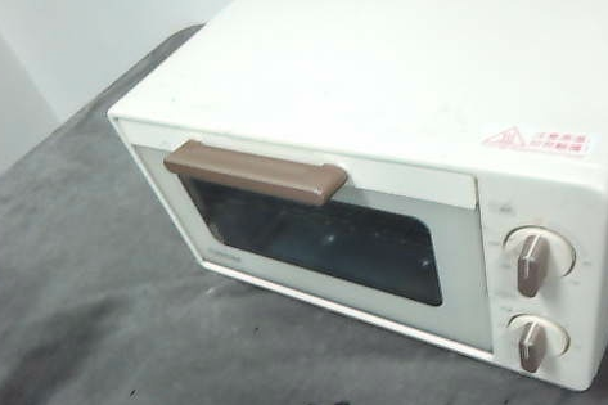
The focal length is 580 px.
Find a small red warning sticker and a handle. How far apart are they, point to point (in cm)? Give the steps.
Small red warning sticker: pixel (517, 138), depth ≈ 29.3 cm
Handle: pixel (309, 184), depth ≈ 33.7 cm
Offset across the image ≈ 10.7 cm
Depth offset = 33.7 - 29.3 = 4.4 cm
Total distance = sqrt(offset across the image^2 + depth offset^2) = sqrt(10.7^2 + 4.4^2) = 11.6 cm
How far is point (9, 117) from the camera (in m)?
1.461
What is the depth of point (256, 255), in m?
0.508
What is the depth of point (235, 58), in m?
0.437
